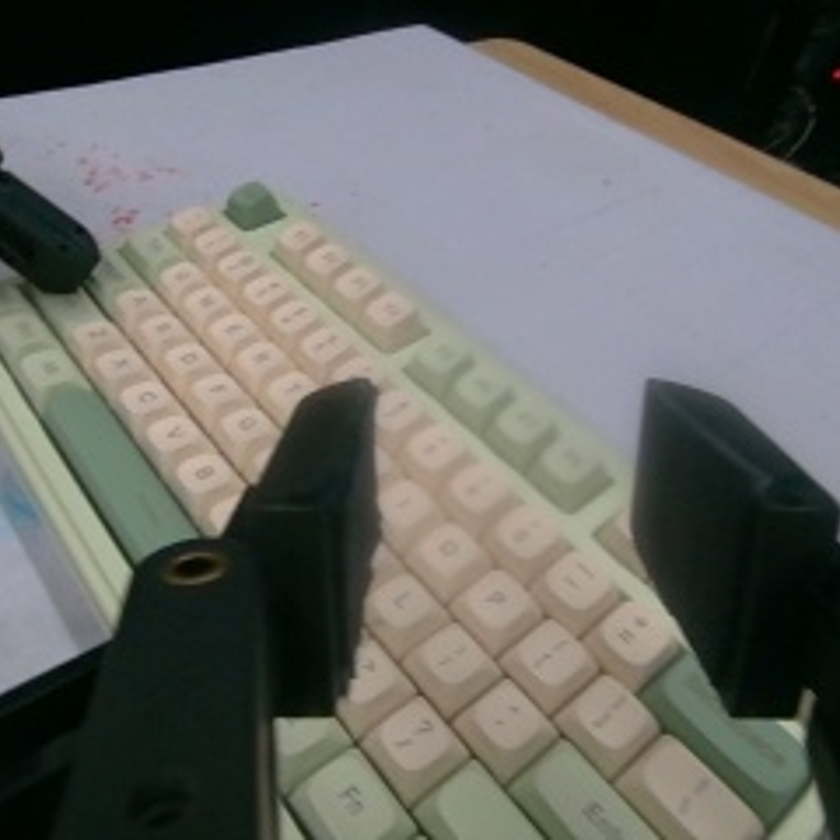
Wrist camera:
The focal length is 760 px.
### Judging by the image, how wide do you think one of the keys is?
1.7 cm

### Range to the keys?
18.8 cm

